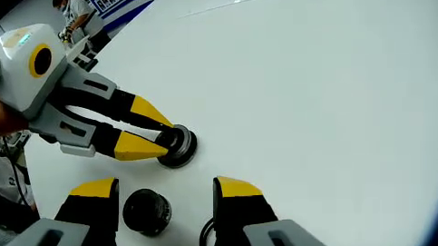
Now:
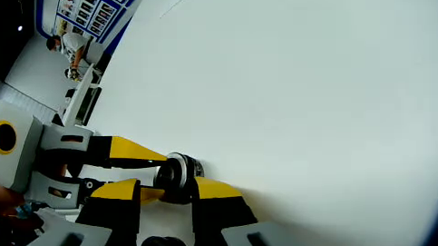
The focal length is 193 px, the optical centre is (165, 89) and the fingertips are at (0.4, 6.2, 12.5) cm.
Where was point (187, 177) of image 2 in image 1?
[187, 148]
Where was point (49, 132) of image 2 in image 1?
[73, 72]
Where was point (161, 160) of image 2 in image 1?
[170, 126]
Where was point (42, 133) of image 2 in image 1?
[65, 71]
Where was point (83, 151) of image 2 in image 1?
[106, 99]
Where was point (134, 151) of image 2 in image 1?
[151, 112]
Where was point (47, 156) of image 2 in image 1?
[63, 93]
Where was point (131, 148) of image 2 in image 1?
[149, 109]
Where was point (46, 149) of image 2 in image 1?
[66, 86]
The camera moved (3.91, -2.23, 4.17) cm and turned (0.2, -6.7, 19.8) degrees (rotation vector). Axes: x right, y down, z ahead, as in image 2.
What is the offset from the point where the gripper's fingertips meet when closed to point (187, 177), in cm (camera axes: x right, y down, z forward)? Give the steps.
Same point in image 1: (187, 148)
Lens distortion: too large to triangulate
Depth by eye ≈ 12.0 cm
Right of the camera ≈ 1.4 cm
Down from the camera ≈ 6.0 cm
From the fingertips = (right, down, depth) - fingertips = (1.4, 6.0, 12.0) - (0.4, 6.2, 12.5) = (1.0, -0.2, -0.5) cm
Between the fingers? yes
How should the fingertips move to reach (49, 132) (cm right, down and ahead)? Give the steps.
Same point in image 1: (73, 72)
Lens distortion: too large to triangulate
Depth by eye ≈ 15.2 cm
Right of the camera ≈ -10.8 cm
Down from the camera ≈ 4.0 cm
From the fingertips = (right, down, depth) - fingertips = (-10.8, 4.0, 15.2) - (0.4, 6.2, 12.5) = (-11.2, -2.2, 2.7) cm
Between the fingers? no
